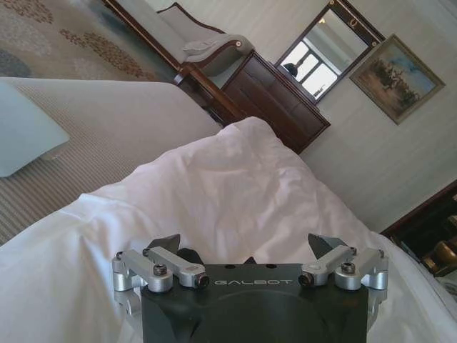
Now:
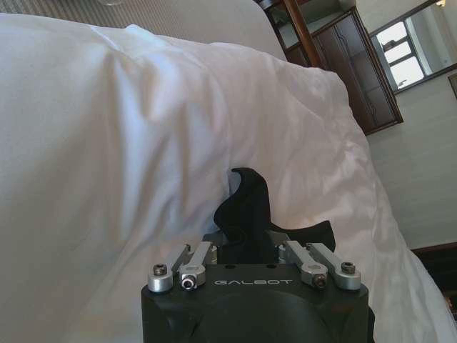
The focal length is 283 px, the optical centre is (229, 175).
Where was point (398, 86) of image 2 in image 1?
[315, 96]
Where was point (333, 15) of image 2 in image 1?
[238, 61]
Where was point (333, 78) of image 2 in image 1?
[250, 123]
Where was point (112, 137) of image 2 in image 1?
[95, 277]
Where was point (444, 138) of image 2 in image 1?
[369, 125]
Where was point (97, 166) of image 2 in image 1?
[92, 295]
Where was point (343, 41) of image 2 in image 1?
[256, 77]
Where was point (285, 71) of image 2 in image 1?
[197, 157]
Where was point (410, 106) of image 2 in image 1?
[332, 108]
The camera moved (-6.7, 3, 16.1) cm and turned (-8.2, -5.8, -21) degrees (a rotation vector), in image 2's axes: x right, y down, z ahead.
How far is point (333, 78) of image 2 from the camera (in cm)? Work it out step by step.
Match in image 1: (250, 123)
Lens distortion: small
Corrected for the turn = (250, 123) rotated by (8.2, 5.8, 21) degrees = (306, 97)
Parallax in x = 306 - 333 = -27 px
Pixels from centre = 306 - 229 = 77 px
Depth = (focal length · move right - pixels from centre · move ahead) / parallax = (283 · (-6.7) - 77 · 16.1) / (-27) = (-1896.1 - 1239.7) / (-27) = -3135.8 / (-27) = 116.1 cm
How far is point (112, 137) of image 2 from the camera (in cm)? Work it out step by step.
Match in image 1: (95, 277)
Lens distortion: small
Corrected for the turn = (95, 277) rotated by (8.2, 5.8, 21) degrees = (113, 185)
Parallax in y = 185 - 137 = 48 px
Pixels from centre = 185 - 175 = 10 px
Depth = (focal length · move down - pixels from centre · move ahead) / parallax = (283 · 3 - 10 · 16.1) / 48 = (849 - 161) / 48 = 688 / 48 = 14.3 cm
